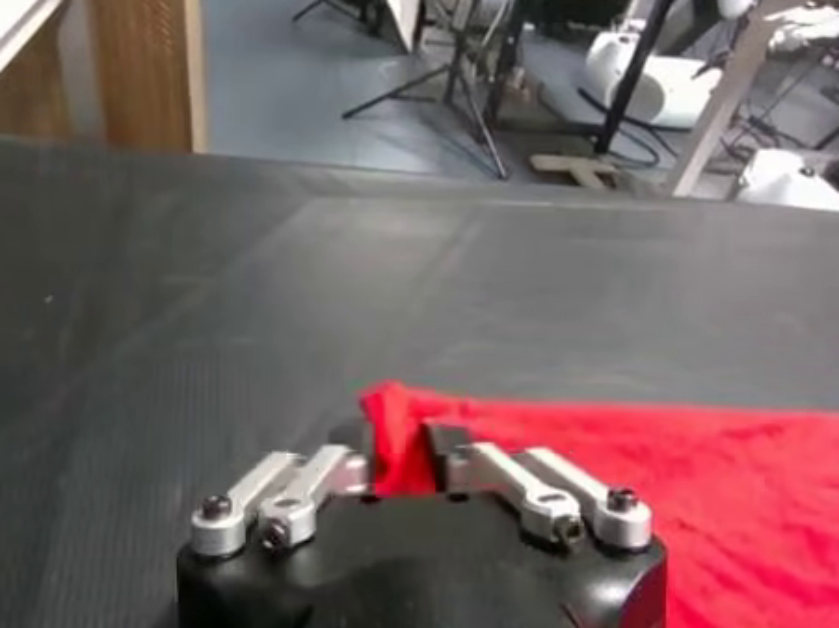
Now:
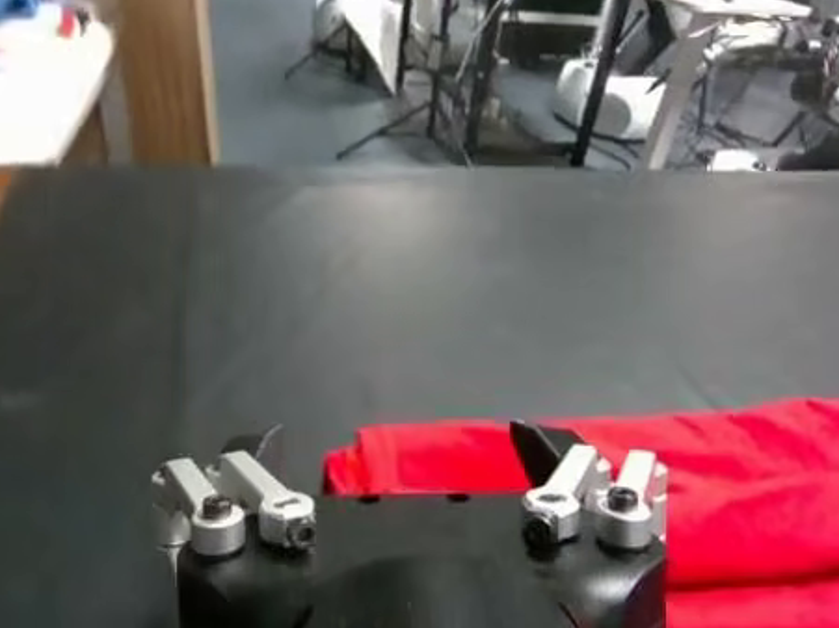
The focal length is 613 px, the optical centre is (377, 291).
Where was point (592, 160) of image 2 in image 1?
[617, 146]
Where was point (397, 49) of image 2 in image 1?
[417, 2]
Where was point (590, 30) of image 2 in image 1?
[625, 1]
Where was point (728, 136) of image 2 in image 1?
[762, 132]
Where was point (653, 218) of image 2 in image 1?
[817, 297]
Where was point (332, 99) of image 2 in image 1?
[341, 51]
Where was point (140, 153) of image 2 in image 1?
[107, 103]
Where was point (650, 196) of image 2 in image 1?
[803, 257]
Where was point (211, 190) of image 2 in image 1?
[156, 204]
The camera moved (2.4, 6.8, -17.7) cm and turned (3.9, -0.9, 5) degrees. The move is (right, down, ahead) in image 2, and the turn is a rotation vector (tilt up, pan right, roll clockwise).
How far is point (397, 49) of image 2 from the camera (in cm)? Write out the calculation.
In image 1: (417, 2)
Lens distortion: small
Without the rotation = (417, 2) rotated by (-3.9, 0.9, -5) degrees = (403, 49)
Disparity in x = 403 − 397 = 6 px, too small to triangulate
Estimated depth ≈ 321.4 cm
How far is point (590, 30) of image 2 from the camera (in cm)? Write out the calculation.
In image 1: (625, 1)
Lens distortion: small
Without the rotation = (625, 1) rotated by (-3.9, 0.9, -5) degrees = (605, 29)
Disparity in x = 605 − 590 = 15 px
Pixels from centre = 605 − 377 = 228 px
Depth = (focal length × move right − pixels from centre × move ahead) / disparity = (613 × 2.4 − 228 × (-17.7)) / 15 = (1471.2 − (-4035.6)) / 15 = 5506.8 / 15 = 367.1 cm
